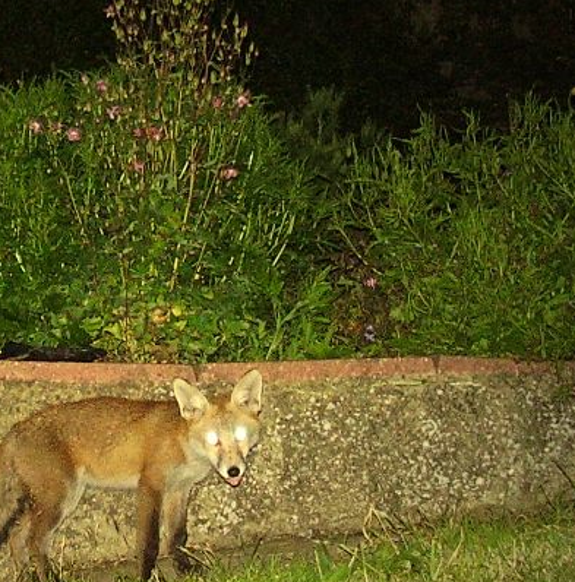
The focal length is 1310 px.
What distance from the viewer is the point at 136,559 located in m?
5.50

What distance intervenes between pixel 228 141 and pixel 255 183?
267 mm

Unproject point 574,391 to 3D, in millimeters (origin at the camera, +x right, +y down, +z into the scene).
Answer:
(1341, 469, 6136)

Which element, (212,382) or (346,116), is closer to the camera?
(212,382)

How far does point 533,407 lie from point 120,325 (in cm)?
192

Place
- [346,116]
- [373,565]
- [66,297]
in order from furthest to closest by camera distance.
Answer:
[346,116] → [66,297] → [373,565]

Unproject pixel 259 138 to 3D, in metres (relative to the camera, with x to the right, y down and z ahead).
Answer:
(-0.15, -0.81, 6.91)

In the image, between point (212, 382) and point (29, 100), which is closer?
point (212, 382)

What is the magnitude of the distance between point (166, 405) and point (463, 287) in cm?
182

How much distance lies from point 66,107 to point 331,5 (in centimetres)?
474

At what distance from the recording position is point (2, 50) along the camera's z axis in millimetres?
8930

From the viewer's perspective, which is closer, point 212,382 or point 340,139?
point 212,382

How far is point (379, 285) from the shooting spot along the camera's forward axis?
272 inches

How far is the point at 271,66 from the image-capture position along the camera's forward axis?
1033 cm

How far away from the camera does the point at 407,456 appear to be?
19.3 feet

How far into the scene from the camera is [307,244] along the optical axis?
7.32 m

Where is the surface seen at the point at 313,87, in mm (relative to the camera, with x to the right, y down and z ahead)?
(211, -1636, 10520)

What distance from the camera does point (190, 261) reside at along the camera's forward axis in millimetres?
6222

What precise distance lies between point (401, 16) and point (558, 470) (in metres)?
7.04

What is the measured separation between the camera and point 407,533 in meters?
5.53

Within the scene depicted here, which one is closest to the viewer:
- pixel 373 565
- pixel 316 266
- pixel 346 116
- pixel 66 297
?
pixel 373 565

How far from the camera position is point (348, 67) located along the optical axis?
10758 millimetres

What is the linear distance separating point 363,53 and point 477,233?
497 centimetres
